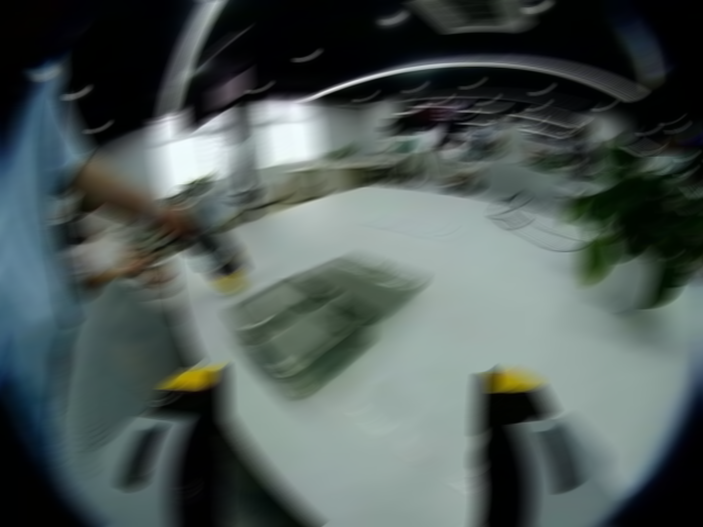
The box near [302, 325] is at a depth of 25 cm.
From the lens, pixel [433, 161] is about 189 cm away.
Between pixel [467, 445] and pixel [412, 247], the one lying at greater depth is pixel [412, 247].
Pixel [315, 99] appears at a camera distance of 461 cm.
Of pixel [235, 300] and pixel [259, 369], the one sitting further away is pixel [235, 300].
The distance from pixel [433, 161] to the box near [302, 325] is 210 cm.
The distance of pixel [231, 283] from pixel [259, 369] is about 19 cm.
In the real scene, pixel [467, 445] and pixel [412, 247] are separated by 42 cm, point to point.
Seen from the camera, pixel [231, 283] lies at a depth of 38 cm.
